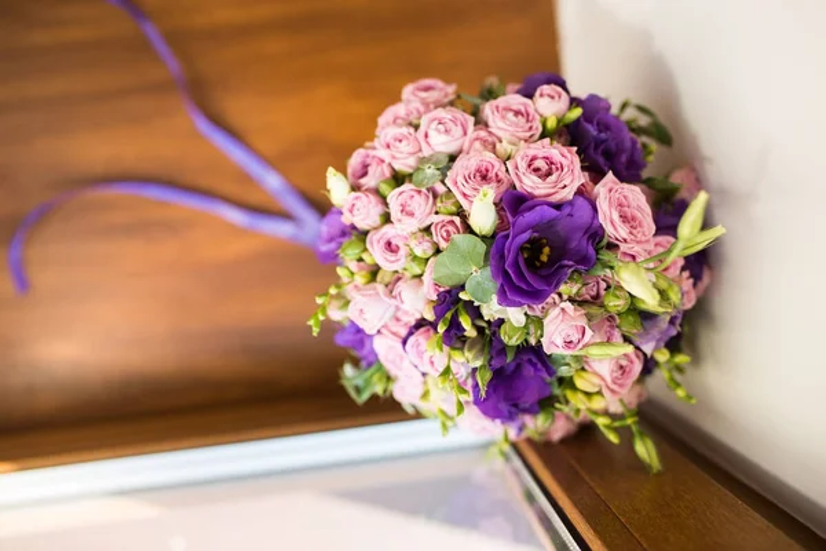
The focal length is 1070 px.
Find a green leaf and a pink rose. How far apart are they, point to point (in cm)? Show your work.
Green leaf: at (459, 261), depth: about 62.9 cm
Pink rose: at (547, 171), depth: about 63.4 cm
Offset in the image plane: about 7.5 cm
Depth offset = 63.4 - 62.9 = 0.5 cm
Total distance = sqrt(offset in the image plane^2 + depth offset^2) = sqrt(7.5^2 + 0.5^2) = 7.5 cm
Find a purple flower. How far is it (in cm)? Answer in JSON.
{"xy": [543, 247], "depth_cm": 63.1}
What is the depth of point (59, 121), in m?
0.897
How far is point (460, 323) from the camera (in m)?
0.658
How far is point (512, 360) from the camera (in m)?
0.670
